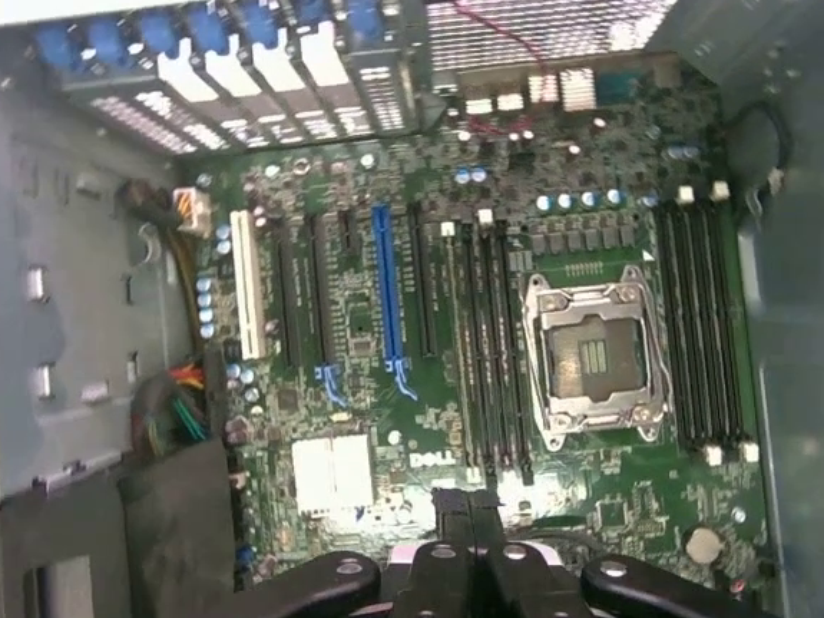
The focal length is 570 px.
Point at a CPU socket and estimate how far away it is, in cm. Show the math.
Position in the image: (598, 367)
Opposite edges: (588, 285), (604, 429)
Size in the image = sqrt((604 - 588)^2 + (429 - 285)^2) = 145 px
Actual size ≈ 8.4 cm
Distance from the camera = focal length * actual size / size in the image = 570 * 8.4 / 145 = 33.0 cm
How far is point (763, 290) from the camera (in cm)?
31.5
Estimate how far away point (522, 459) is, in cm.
32.5
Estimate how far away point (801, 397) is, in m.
0.286
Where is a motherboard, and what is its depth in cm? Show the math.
Position in the image: (489, 300)
Opposite edges: (229, 376), (743, 318)
Size in the image = sqrt((743 - 229)^2 + (376 - 318)^2) = 517 px
Actual size ≈ 30.3 cm
Distance from the camera = focal length * actual size / size in the image = 570 * 30.3 / 517 = 33.4 cm
